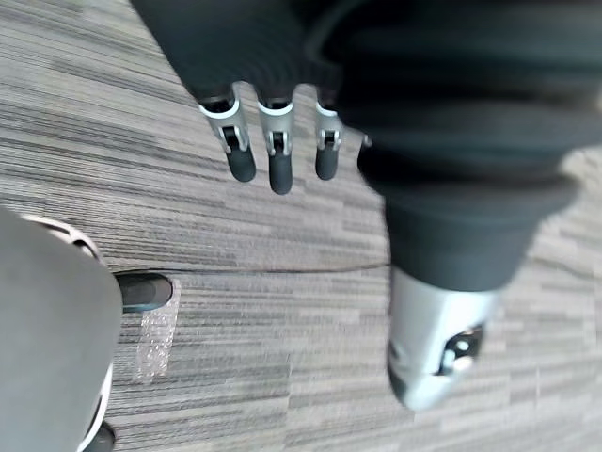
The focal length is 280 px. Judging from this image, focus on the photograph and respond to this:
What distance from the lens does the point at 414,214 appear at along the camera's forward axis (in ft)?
0.22

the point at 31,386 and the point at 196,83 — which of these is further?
the point at 31,386

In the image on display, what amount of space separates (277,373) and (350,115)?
0.63 meters

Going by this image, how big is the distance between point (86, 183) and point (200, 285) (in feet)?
0.86

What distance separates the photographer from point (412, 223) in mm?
68

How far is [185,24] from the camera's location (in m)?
0.07

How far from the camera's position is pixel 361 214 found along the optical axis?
2.364 feet

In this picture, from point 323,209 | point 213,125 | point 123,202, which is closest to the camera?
point 213,125

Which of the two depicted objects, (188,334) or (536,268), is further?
(536,268)

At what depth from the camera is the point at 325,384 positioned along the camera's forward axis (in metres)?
0.64

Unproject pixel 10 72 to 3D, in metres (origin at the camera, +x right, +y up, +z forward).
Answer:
(-0.493, 0.266, 0.462)

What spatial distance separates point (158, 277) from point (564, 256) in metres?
1.40

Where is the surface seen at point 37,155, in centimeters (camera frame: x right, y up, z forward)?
(-44.6, 12.8, 46.8)

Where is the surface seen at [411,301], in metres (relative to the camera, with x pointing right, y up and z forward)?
(0.029, -0.019, 0.081)

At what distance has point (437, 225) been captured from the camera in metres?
0.06

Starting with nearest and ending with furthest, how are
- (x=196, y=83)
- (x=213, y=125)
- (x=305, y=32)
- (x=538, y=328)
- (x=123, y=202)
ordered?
(x=305, y=32) → (x=196, y=83) → (x=213, y=125) → (x=123, y=202) → (x=538, y=328)

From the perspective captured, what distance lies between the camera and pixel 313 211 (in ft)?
2.18

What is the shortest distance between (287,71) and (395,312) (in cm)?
7.6

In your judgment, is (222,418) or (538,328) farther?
(538,328)

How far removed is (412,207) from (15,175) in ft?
2.07

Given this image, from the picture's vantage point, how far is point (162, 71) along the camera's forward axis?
561 millimetres

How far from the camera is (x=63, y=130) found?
486mm

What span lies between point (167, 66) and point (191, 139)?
0.15 m
